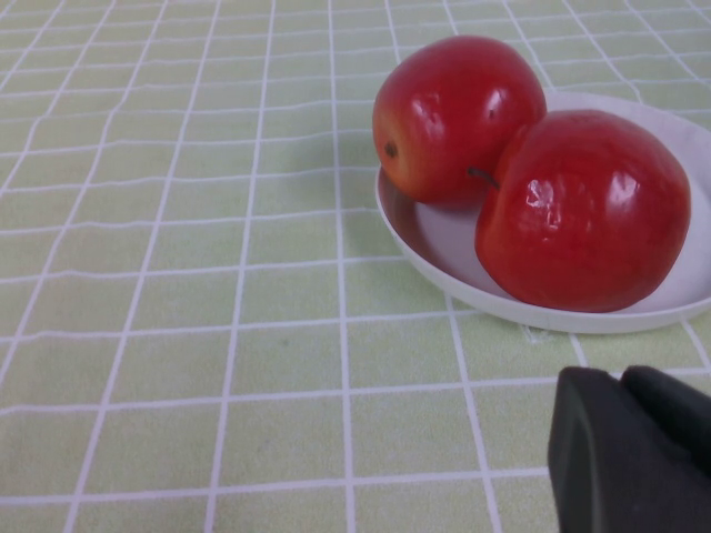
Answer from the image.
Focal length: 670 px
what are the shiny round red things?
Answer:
They look like two apples.
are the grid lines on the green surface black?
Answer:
No, the grid lines are white.
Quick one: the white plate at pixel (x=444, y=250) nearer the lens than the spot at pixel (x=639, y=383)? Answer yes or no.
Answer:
No
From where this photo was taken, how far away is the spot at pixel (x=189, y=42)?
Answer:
About 531 mm
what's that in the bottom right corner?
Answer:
It looks like part of the gripper, dark and near black.
